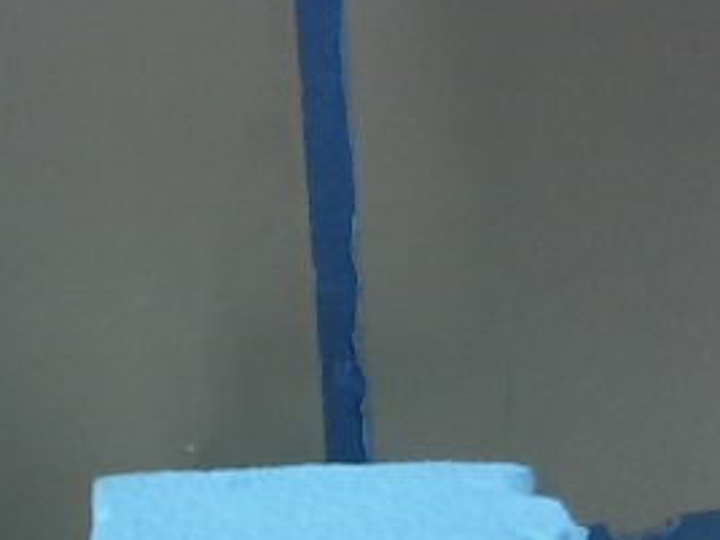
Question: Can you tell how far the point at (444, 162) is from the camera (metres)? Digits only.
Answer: 0.256

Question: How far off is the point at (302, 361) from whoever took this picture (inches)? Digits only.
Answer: 9.8

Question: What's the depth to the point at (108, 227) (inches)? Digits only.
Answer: 9.4

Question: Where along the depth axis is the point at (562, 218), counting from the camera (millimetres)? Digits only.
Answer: 262

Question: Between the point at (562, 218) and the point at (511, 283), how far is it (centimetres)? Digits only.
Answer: 1.7

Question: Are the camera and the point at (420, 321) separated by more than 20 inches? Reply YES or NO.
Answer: NO

